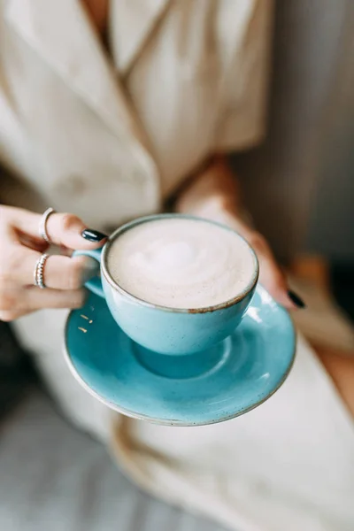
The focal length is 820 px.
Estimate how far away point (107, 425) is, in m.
0.71
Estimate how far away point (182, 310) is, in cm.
48.5
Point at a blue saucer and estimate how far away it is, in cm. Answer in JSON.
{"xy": [184, 374], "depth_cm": 54.9}
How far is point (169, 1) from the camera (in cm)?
68.3
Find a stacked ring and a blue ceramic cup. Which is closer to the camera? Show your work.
Stacked ring: at (40, 271), depth ≈ 54.4 cm
Blue ceramic cup: at (165, 319), depth ≈ 49.0 cm
Compare the depths: 49.0 < 54.4
Answer: blue ceramic cup
